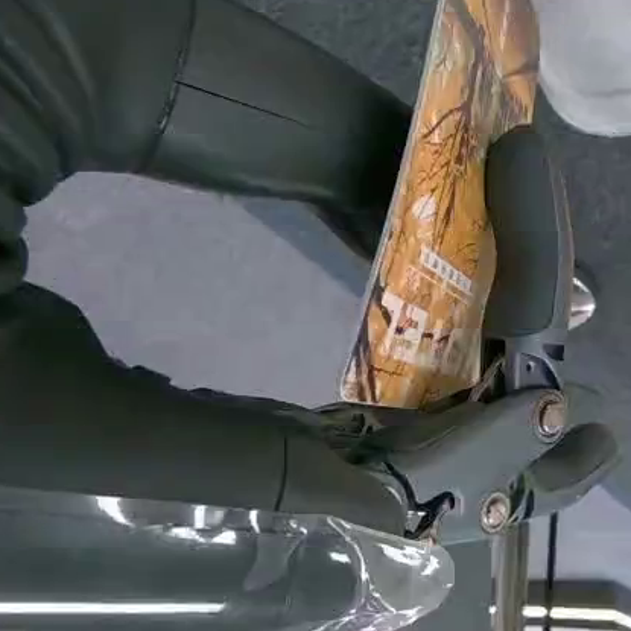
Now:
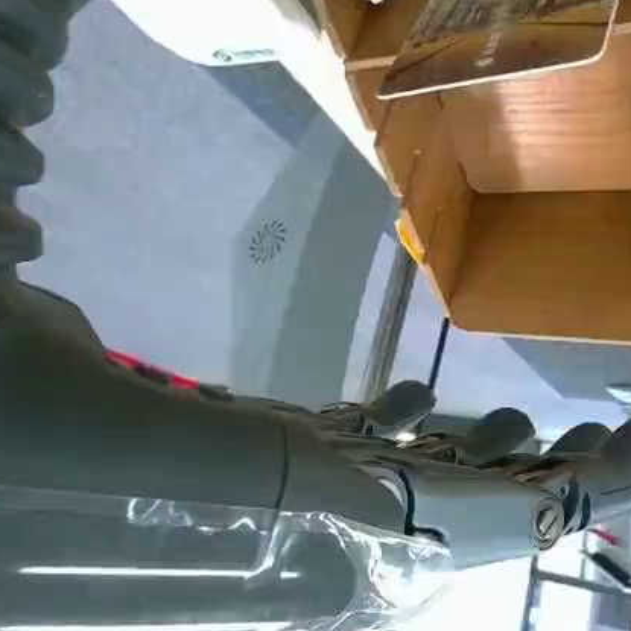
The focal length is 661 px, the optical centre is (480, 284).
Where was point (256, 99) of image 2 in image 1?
[339, 266]
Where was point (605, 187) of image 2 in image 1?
out of view
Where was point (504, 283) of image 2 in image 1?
out of view
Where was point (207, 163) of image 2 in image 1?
[286, 340]
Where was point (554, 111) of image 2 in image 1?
out of view
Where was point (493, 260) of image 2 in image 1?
out of view
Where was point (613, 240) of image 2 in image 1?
out of view
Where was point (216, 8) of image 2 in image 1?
out of view
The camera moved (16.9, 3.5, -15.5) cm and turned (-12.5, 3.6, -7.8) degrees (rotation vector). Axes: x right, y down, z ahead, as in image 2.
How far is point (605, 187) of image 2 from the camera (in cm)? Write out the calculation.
Match in image 1: out of view, so can't triangulate
Depth by eye ≈ 25.7 cm
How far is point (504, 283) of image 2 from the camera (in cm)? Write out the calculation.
Match in image 1: out of view, so can't triangulate
Depth by eye ≈ 25.9 cm
